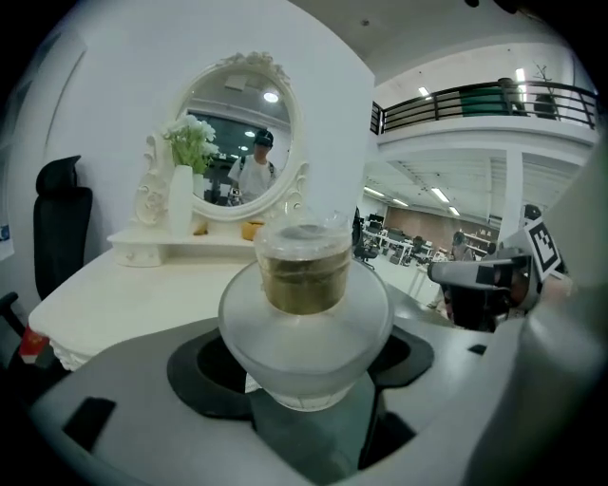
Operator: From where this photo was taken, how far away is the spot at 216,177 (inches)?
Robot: 19.6 inches.
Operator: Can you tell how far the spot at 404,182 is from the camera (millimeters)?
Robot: 3457 millimeters.
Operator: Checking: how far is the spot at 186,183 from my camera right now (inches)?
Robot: 12.5 inches.
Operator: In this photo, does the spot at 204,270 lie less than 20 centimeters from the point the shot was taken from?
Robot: No.
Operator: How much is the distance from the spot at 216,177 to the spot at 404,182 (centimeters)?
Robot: 462.3 centimeters.
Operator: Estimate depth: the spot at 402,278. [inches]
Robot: 117.4 inches.
